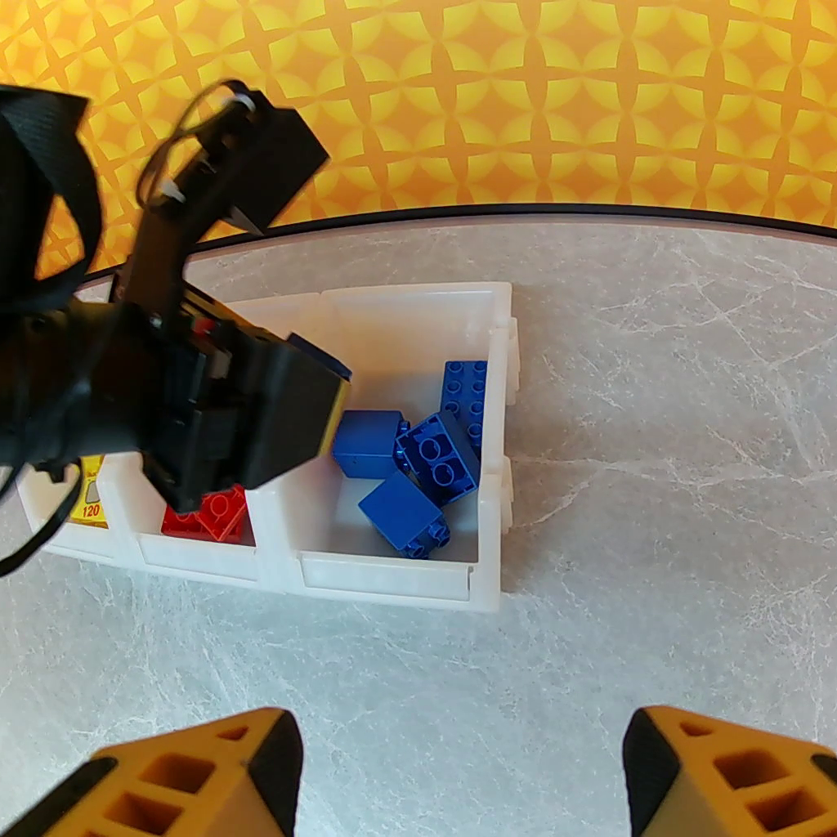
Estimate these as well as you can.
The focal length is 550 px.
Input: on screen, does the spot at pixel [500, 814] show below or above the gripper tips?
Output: below
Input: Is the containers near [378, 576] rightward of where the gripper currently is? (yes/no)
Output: no
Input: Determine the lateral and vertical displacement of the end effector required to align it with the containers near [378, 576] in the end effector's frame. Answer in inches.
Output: left 1.5 inches; down 4.0 inches
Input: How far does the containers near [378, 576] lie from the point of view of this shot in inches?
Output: 10.9 inches
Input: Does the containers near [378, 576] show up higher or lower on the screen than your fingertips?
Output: higher
